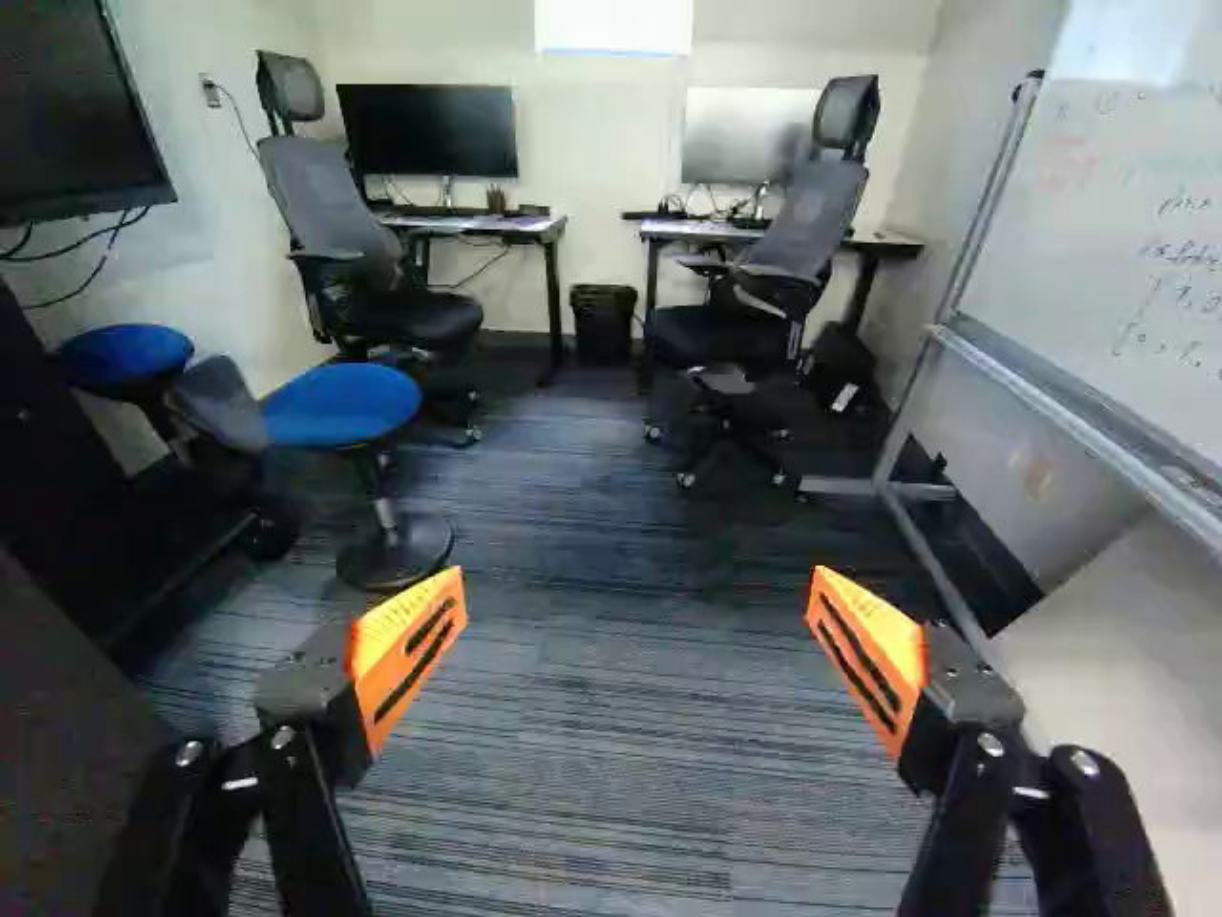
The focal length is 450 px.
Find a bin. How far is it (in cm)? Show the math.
Position in the image: (604, 323)
Edge pixels: (603, 285), (603, 365)
Size in the image = 365 - 285 = 80 px
Real size ≈ 43.5 cm
Depth = focal length × real size / size in the image = 450 × 43.5 / 80 = 244.7 cm
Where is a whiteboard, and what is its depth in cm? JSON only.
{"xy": [1125, 230], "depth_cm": 76.8}
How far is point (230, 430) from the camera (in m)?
1.697
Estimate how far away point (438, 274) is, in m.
2.692
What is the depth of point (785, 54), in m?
1.991
